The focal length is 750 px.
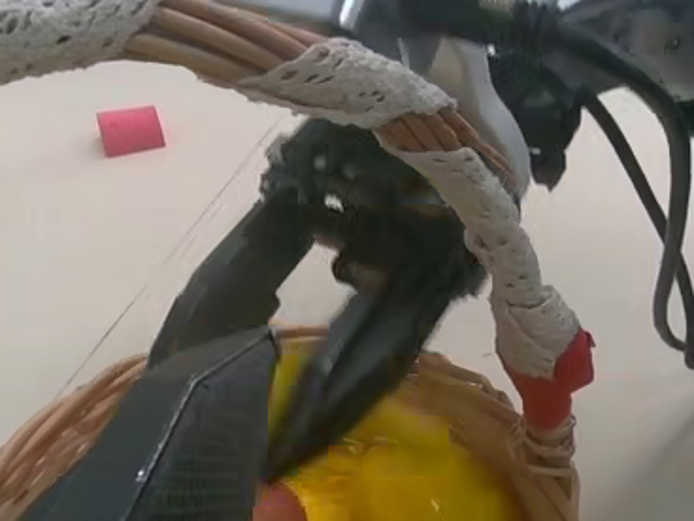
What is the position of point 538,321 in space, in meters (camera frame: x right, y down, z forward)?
(0.045, 0.014, 0.169)

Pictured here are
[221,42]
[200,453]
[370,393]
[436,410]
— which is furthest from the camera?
[436,410]

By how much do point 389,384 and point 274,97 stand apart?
8.3 centimetres

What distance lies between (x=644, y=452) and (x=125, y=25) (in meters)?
0.30

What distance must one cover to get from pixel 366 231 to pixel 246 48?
0.08 m

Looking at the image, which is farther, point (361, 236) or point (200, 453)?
point (361, 236)

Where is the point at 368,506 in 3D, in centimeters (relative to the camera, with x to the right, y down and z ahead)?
(0.8, 8.5, 25.3)

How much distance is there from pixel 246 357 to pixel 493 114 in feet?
0.39

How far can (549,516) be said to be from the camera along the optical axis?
0.739 ft

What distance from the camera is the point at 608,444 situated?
333 mm

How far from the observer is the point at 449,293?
0.630ft

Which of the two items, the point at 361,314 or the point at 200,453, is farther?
the point at 361,314

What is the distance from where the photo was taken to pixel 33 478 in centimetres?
25.2

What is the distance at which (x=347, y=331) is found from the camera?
0.18 m

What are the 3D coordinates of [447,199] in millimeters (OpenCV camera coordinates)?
(20, -12, 143)

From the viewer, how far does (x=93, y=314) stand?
460 mm

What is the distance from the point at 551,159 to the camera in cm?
25.5

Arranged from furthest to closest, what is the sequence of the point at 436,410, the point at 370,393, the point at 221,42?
the point at 436,410 → the point at 370,393 → the point at 221,42

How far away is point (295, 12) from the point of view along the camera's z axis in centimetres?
14.6

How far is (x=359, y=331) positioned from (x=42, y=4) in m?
0.10

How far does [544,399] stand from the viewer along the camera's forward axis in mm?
194

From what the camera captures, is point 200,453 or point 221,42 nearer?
point 200,453
